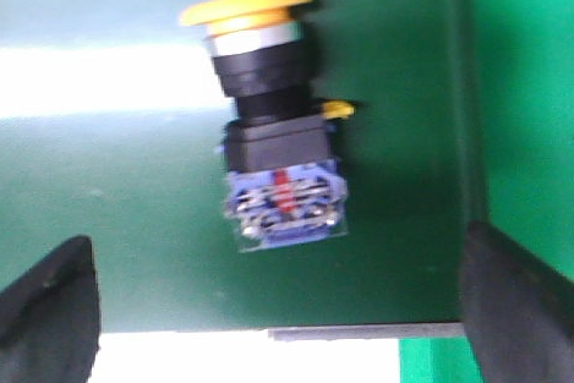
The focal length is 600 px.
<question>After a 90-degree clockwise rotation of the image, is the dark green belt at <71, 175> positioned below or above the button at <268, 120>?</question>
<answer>Above.</answer>
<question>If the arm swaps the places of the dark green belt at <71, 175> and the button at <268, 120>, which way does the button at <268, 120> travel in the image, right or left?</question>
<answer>Left.</answer>
